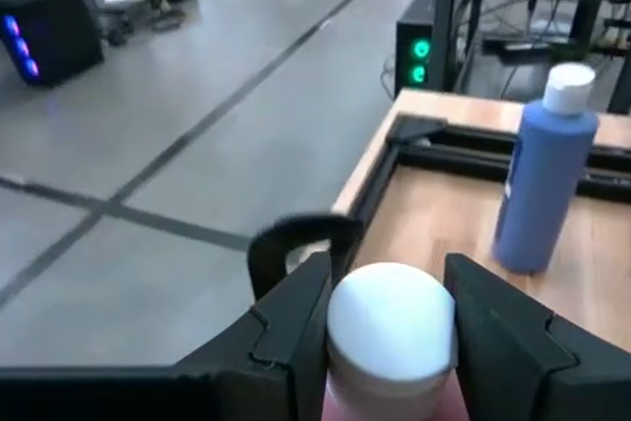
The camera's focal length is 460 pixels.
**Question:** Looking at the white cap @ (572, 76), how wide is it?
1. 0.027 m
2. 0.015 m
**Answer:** 1

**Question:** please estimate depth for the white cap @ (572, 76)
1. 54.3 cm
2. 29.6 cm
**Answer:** 2

